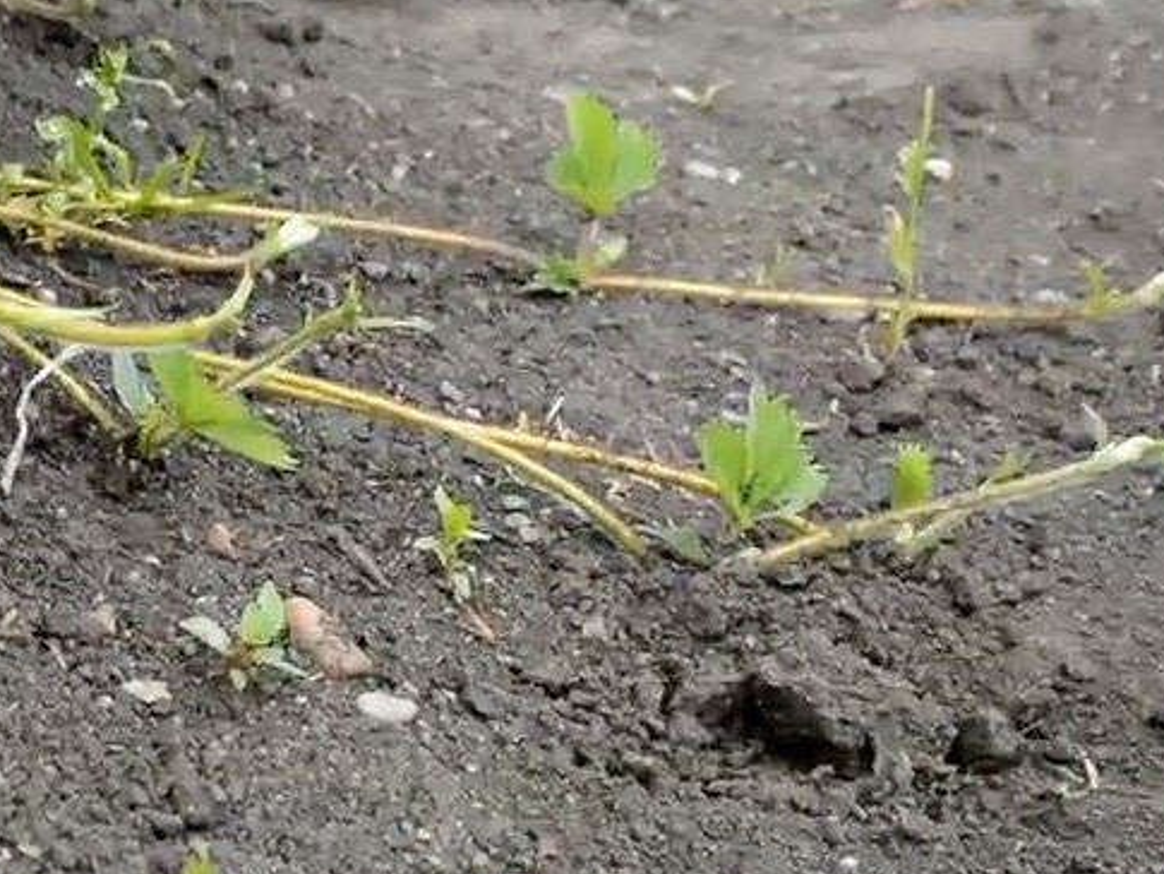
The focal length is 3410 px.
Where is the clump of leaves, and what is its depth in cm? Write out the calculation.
Pixel: (596, 190)
Opposite edges: (567, 294), (610, 109)
Apparent size = sqrt((610 - 567)**2 + (294 - 109)**2) = 190 px
Physical size ~ 4.9 cm
Distance = focal length * physical size / apparent size = 3410 * 4.9 / 190 = 87.9 cm
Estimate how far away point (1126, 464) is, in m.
0.879
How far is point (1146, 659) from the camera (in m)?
0.799
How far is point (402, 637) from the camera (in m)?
0.780
